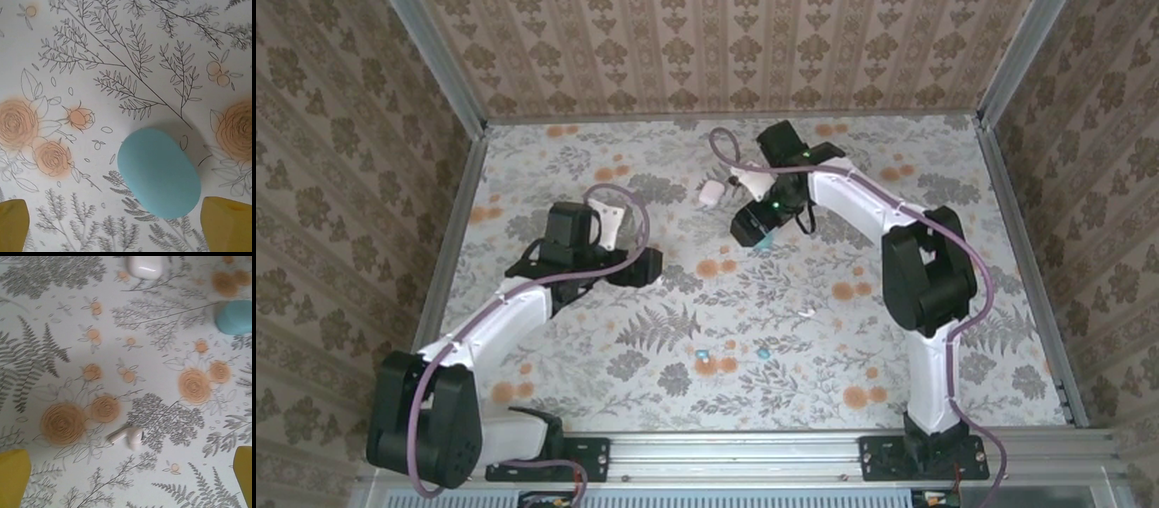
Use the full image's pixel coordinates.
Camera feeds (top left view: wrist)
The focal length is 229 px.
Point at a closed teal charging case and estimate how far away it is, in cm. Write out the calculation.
Position in the image: (159, 172)
Edge pixels: (129, 134), (188, 213)
Size in pixels = √((188 - 129)² + (213 - 134)²) = 99 px
True size ≈ 5.9 cm
Distance = focal length · true size / size in pixels = 229 · 5.9 / 99 = 13.6 cm
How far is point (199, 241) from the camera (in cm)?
16.1
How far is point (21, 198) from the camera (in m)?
0.182
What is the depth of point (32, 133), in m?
0.179
